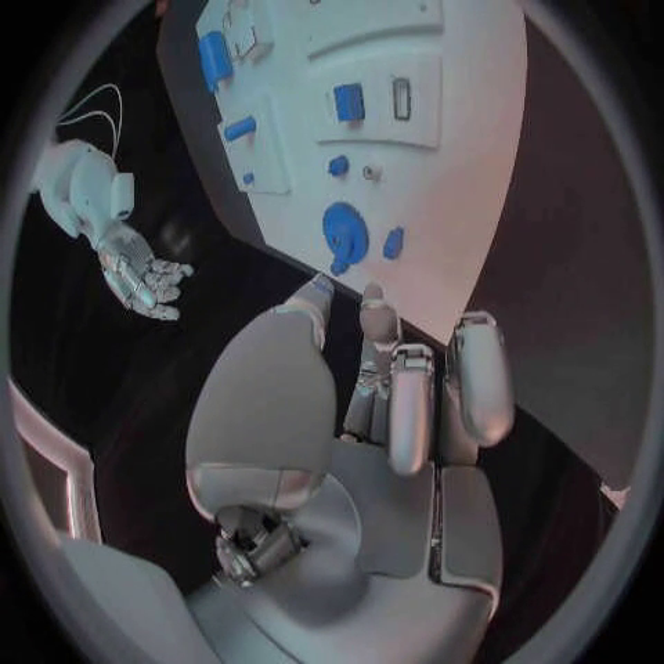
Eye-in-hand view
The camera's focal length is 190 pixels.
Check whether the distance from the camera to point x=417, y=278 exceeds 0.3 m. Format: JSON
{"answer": false}
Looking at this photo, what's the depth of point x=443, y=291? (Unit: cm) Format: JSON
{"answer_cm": 17.3}
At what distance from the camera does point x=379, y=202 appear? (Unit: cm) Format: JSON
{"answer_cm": 16.1}
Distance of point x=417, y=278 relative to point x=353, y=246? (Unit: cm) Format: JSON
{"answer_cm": 7.5}
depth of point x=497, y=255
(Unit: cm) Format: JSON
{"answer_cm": 11.3}
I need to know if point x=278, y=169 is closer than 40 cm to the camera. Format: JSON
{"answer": true}
